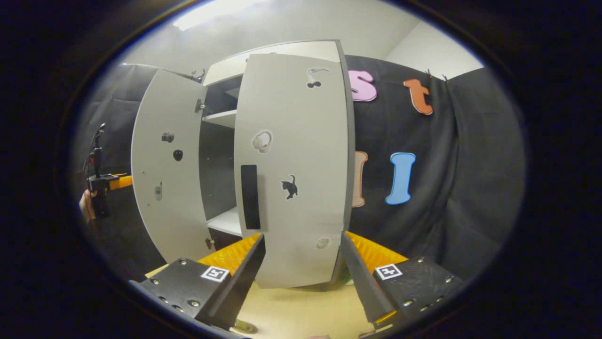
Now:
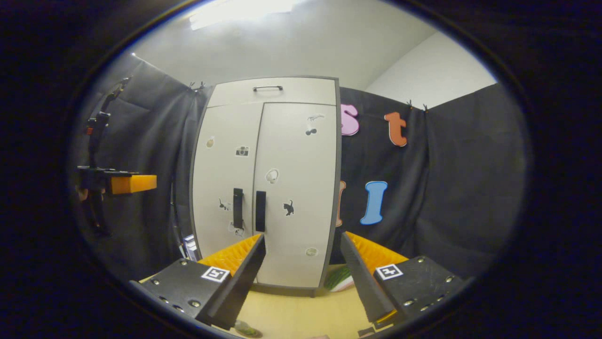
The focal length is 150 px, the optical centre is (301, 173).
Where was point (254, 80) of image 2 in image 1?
[247, 53]
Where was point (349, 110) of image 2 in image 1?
[363, 76]
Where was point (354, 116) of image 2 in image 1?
[370, 81]
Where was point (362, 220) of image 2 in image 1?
[387, 199]
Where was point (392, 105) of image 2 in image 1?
[411, 73]
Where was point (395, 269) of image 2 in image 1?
on the gripper
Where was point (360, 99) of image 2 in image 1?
[374, 66]
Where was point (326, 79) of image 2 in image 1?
[326, 41]
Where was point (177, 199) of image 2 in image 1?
hidden
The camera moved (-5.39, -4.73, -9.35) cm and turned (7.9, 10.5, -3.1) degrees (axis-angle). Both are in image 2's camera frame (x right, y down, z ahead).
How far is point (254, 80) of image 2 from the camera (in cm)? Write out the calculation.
Same point in image 1: (247, 53)
Lens distortion: too large to triangulate
Depth ≈ 47.9 cm
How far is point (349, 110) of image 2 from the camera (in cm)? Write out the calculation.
Same point in image 1: (363, 76)
Lens distortion: too large to triangulate
Depth ≈ 82.6 cm
